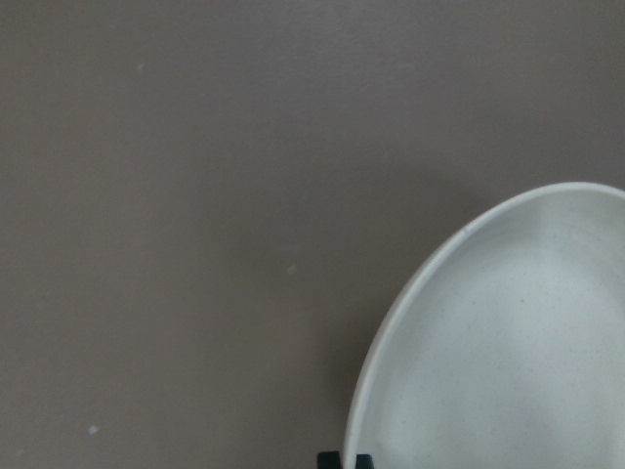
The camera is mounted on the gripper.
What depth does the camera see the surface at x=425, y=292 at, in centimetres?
17.3 cm.
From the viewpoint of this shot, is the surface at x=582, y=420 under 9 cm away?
No.
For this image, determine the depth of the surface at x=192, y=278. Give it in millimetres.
177 mm.
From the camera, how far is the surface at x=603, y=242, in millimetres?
196 mm.
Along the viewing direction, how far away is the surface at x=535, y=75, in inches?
9.6 in.
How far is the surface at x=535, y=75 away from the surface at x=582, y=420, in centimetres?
17.5 cm.
